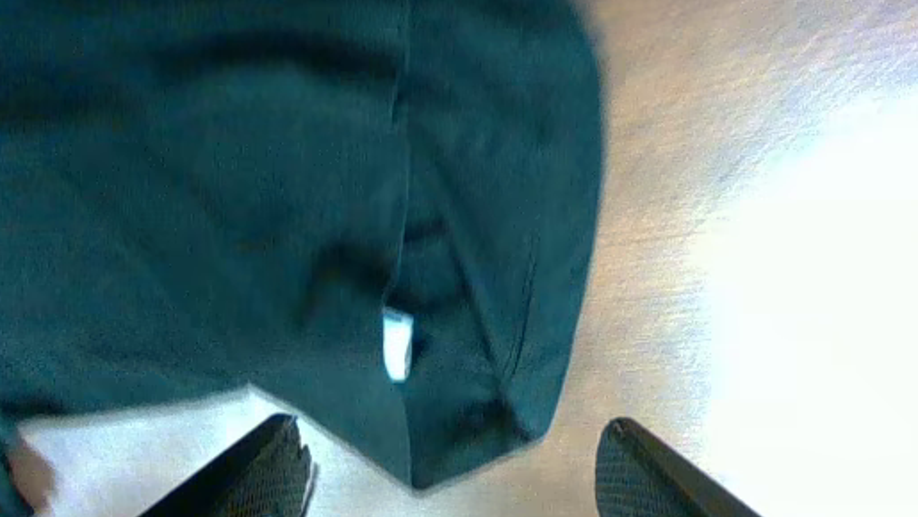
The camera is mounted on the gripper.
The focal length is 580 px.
**Question:** How much farther forward along the approach axis is the fabric located at x=243, y=116 than the fingertips, in meters? Number only.
**Answer:** 0.151

**Question:** Which way should the end effector shift to line up with the fabric located at x=243, y=116, left or right?
**Answer:** left

**Question:** From the gripper's perspective, how far above or below its aim is the fabric located at x=243, y=116, in meters?
**Answer:** 0.019 up

